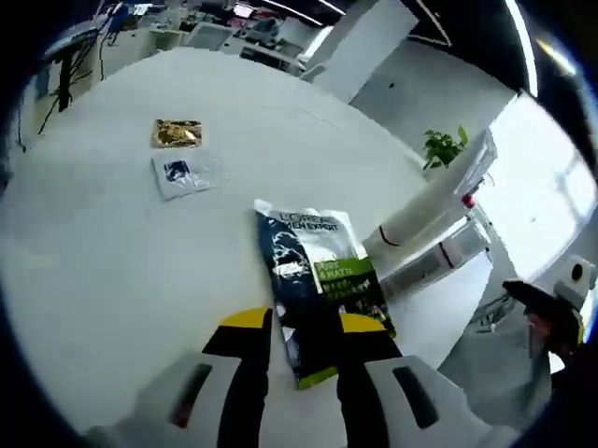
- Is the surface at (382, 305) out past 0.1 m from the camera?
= Yes.
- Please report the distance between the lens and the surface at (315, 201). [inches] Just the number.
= 9.0
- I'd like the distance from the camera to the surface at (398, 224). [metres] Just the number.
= 0.181
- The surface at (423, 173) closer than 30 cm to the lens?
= No.
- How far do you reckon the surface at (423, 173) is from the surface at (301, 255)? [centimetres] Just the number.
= 96.5
